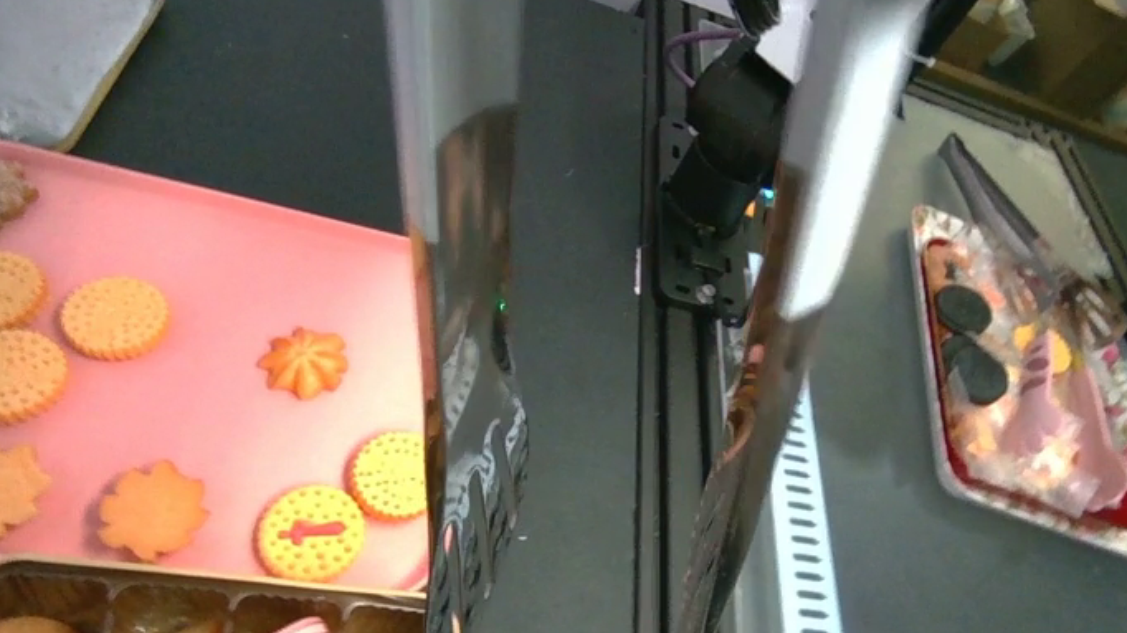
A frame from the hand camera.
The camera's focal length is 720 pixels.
To grasp the small flower cookie at pixel column 151, row 509, the gripper must open about 4.0cm.
Depth comparison of the small flower cookie at pixel column 151, row 509 and the pink tray at pixel column 263, row 268: the farther is the pink tray.
